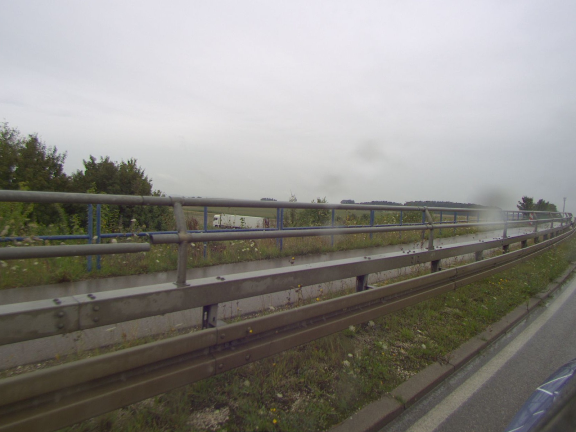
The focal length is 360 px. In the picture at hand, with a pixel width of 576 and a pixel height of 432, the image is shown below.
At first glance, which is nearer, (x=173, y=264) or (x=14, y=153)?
(x=173, y=264)

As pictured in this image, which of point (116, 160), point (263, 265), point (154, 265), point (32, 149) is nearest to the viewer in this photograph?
point (154, 265)

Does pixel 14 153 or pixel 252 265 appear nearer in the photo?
pixel 252 265

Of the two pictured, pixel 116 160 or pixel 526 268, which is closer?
pixel 526 268

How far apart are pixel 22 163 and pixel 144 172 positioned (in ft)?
28.5

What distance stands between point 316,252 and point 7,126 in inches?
871

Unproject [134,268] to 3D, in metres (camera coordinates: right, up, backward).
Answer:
(-2.57, -0.84, -5.80)

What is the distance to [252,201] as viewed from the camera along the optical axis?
7.67 metres

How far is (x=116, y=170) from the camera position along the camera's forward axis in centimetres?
2299

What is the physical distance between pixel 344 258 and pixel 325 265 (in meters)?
1.15

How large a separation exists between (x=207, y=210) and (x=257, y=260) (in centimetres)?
149

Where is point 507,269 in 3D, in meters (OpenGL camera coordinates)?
(4.47, -1.06, -7.67)

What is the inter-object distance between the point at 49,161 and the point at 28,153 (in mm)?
1552

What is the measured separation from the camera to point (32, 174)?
20.9m

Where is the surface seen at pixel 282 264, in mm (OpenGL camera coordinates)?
(-133, -976, -7468)

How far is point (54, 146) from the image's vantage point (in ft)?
70.1

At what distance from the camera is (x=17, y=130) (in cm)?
2054

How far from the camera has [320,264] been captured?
7149 mm

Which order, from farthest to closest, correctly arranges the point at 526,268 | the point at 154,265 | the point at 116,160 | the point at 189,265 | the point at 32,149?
the point at 116,160
the point at 32,149
the point at 526,268
the point at 189,265
the point at 154,265

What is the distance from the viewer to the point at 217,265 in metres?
6.69

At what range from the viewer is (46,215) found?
1949 cm

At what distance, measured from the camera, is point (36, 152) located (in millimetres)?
21009

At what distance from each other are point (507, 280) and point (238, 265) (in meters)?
5.10
